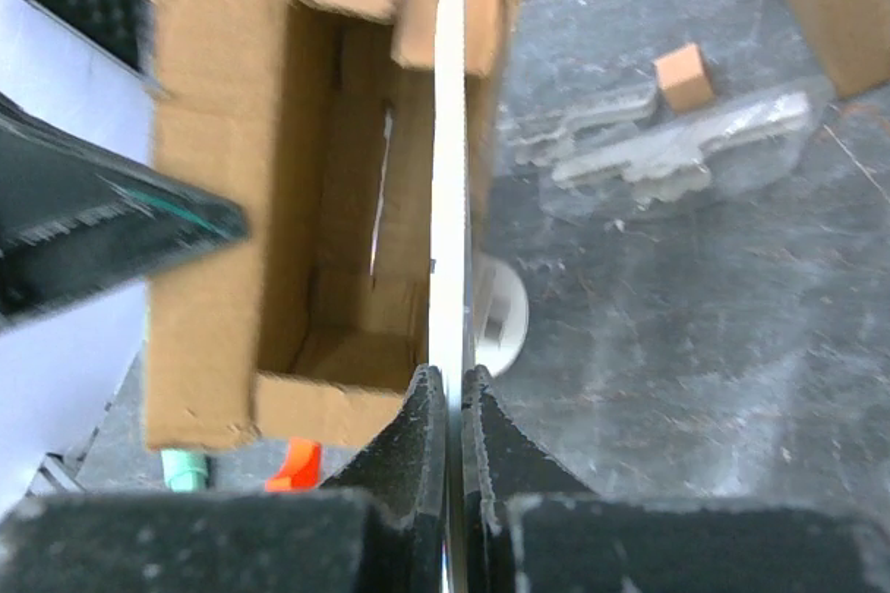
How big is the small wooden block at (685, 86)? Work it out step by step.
Actual span ≈ 3.4 cm
Endpoints: (674, 52), (693, 109)
Span in the image = √((693 - 674)² + (109 - 52)²) = 60 px
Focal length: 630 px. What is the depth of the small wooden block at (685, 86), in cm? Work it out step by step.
Distance = focal length × actual span / span in the image = 630 × 3.4 / 60 = 35.7 cm
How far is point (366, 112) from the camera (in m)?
0.282
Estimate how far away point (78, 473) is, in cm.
64.9
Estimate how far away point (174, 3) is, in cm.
20.1
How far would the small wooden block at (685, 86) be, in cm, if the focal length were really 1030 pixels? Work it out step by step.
Distance = focal length × actual span / span in the image = 1030 × 3.4 / 60 = 58.4 cm
